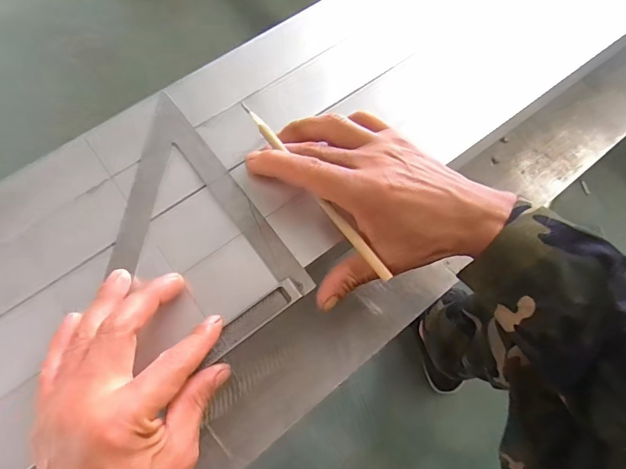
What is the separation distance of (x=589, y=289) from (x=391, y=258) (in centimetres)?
13.0

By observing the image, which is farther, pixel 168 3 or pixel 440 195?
pixel 168 3

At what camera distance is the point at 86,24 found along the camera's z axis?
3.408 ft

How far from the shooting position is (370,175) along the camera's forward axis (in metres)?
0.275

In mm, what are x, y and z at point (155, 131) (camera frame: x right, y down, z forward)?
(-130, -85, 344)

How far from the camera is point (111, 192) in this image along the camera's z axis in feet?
1.077

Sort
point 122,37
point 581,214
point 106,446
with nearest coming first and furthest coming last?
point 106,446
point 581,214
point 122,37

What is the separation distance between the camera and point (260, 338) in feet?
1.277

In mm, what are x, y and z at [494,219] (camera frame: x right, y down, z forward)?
(123, -10, 282)

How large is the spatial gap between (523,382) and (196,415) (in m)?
0.314

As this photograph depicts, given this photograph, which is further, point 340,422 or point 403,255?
point 340,422

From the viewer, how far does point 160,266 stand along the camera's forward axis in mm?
307

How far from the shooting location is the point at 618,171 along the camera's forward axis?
36.26 inches

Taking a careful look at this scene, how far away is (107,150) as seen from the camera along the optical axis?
33.9 centimetres

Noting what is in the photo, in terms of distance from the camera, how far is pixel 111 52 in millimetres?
1051

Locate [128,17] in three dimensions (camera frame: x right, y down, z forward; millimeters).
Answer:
(-474, -560, 1073)

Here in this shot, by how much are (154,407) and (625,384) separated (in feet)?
1.008

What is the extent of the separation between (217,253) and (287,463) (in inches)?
22.94

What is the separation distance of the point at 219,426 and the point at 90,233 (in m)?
0.194

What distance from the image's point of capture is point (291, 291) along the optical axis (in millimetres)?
298

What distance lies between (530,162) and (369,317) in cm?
25.1

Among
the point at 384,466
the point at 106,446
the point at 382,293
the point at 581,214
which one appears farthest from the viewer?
the point at 581,214

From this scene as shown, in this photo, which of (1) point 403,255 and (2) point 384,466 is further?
(2) point 384,466
